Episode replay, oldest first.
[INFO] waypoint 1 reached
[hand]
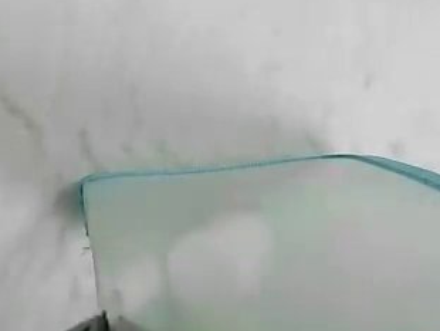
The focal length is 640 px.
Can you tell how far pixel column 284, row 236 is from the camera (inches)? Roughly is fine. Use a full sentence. From the lens, pixel column 284, row 236 is about 10 inches away.
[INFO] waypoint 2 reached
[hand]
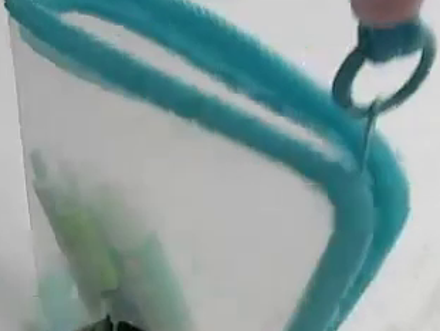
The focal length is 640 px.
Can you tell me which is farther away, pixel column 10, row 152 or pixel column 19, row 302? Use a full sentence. Comparing how far pixel column 10, row 152 and pixel column 19, row 302 are from the camera, the farther is pixel column 10, row 152.
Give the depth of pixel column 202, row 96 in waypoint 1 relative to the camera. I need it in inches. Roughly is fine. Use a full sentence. Pixel column 202, row 96 in waypoint 1 appears at a camera distance of 11 inches.
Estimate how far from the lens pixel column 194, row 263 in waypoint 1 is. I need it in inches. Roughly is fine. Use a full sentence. The depth of pixel column 194, row 263 in waypoint 1 is 10 inches.
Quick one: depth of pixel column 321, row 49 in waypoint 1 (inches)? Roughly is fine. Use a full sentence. The distance between the lens and pixel column 321, row 49 in waypoint 1 is 12 inches.
